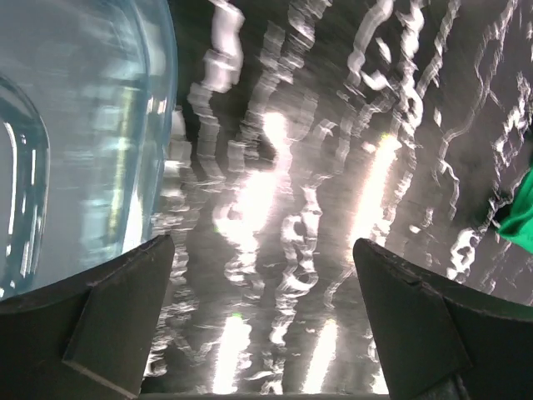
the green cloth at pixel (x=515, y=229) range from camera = 28.7 cm
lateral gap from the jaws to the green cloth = right: 22.2 cm
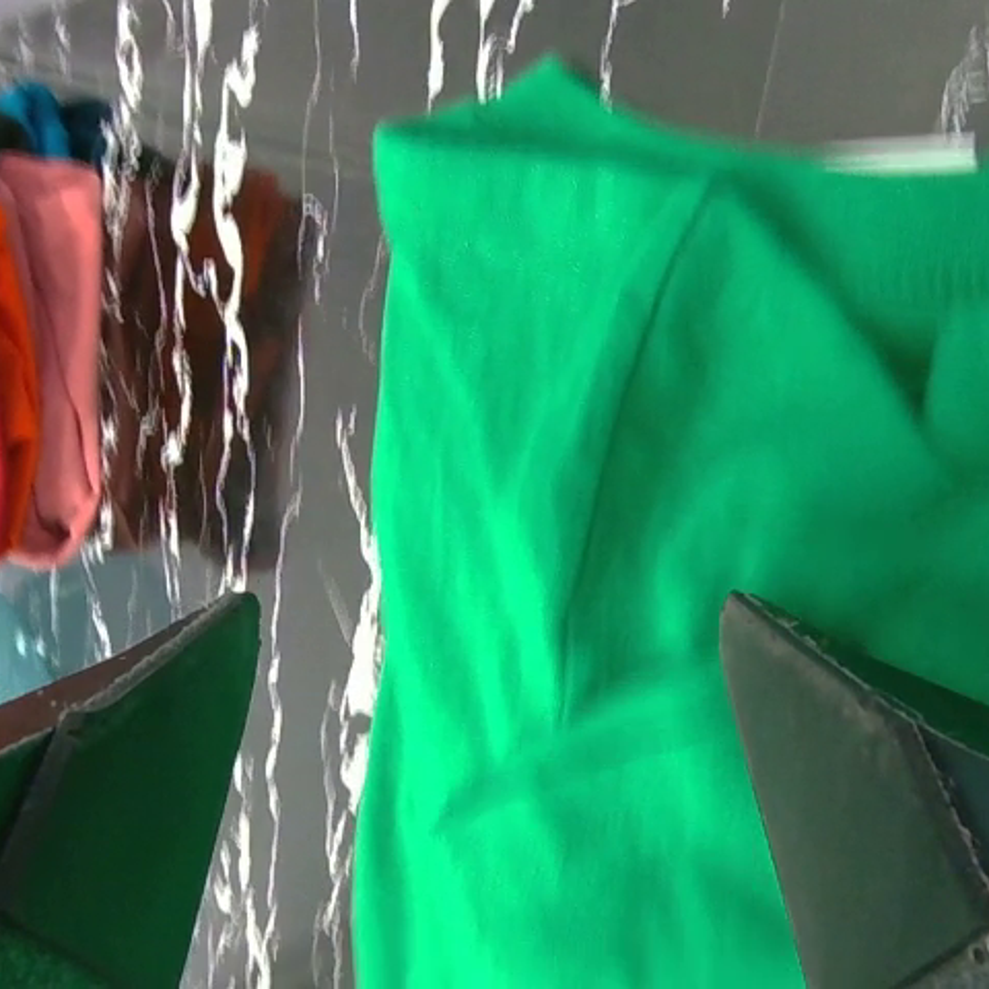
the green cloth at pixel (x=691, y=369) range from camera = 16.2 cm
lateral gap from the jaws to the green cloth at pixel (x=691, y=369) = right: 4.1 cm
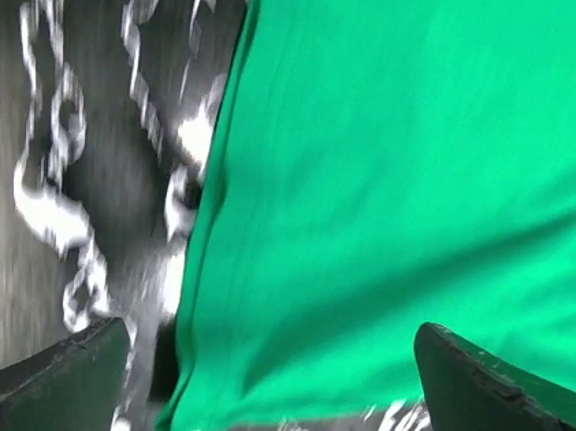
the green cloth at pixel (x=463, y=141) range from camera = 24.9 cm
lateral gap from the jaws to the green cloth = right: 8.7 cm
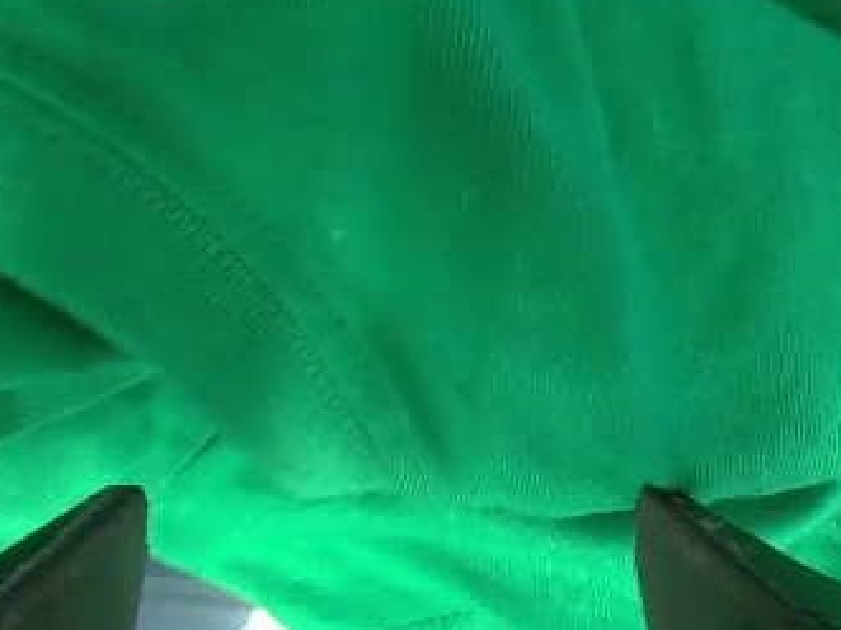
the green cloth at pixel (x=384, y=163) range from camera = 11.0 cm
